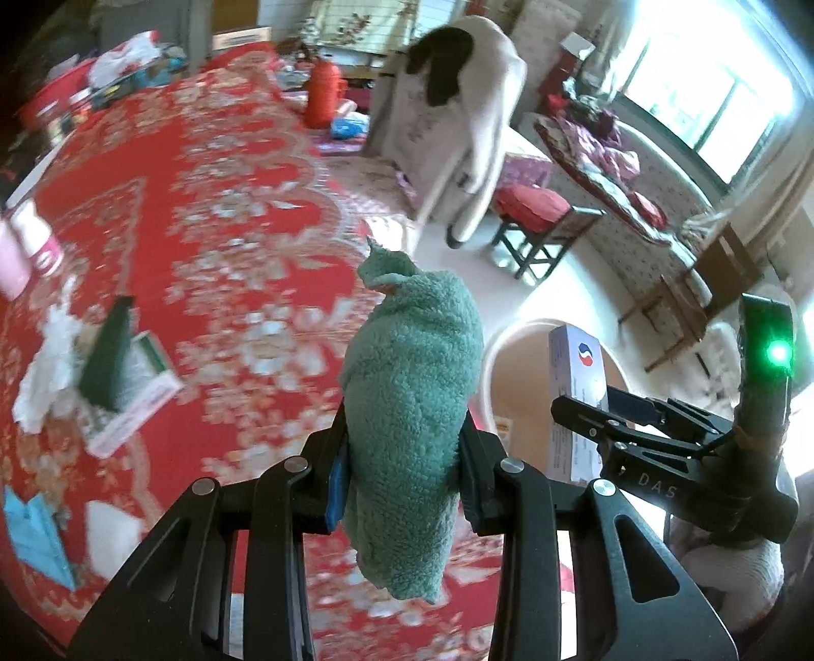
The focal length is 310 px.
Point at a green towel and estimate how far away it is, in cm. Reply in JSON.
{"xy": [412, 407], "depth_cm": 8.8}
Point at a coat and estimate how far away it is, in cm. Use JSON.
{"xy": [458, 117], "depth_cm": 56.2}
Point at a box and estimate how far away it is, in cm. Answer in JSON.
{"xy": [578, 387], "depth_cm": 18.2}
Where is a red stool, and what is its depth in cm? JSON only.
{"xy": [540, 214], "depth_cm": 122.3}
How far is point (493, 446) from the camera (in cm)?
8.9
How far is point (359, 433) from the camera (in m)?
0.09
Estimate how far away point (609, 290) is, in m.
1.71
